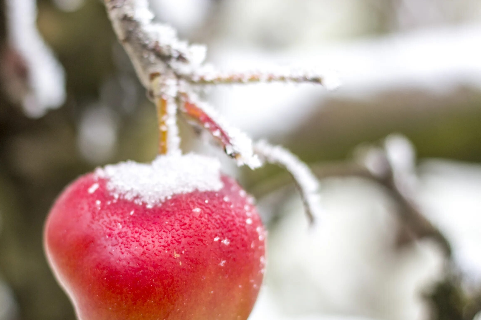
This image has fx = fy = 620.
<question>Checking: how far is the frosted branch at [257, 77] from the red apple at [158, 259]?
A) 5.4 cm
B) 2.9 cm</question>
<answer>A</answer>
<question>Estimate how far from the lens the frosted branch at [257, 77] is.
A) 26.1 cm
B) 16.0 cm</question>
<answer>B</answer>
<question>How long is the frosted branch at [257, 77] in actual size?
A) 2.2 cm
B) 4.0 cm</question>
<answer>B</answer>
